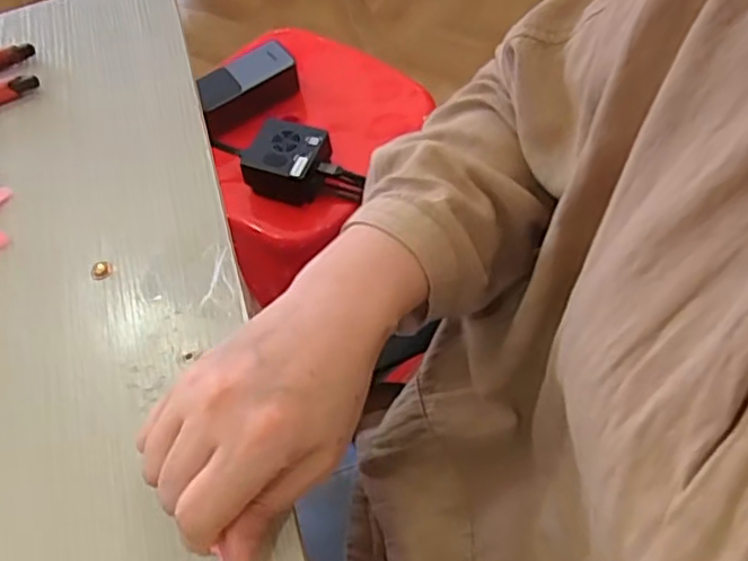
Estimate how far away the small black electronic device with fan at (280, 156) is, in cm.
72.1
